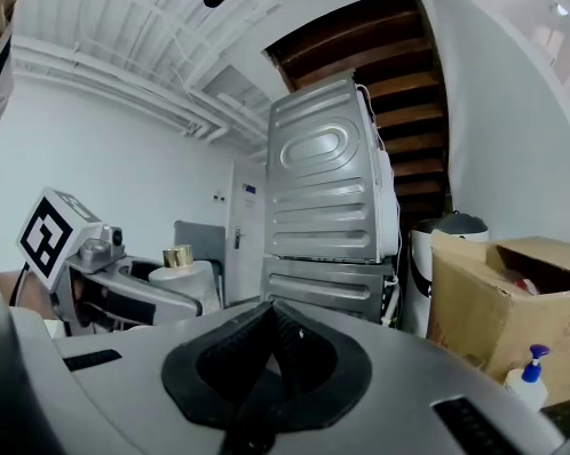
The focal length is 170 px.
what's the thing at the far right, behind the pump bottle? an open cardboard box
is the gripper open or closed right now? The fingers look closed or nearly so, since they meet at the tip.
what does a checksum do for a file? It lets you check whether the file's data has changed or been corrupted.
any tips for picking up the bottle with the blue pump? Grip it around the white body and keep it upright, without pressing the pump.
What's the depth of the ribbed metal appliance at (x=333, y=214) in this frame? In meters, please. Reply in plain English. Approximately 0.61 meters.
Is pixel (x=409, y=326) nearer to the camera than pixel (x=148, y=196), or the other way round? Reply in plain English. Pixel (x=409, y=326), by the look of it.
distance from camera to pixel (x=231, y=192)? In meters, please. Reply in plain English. It's 2.37 meters away.
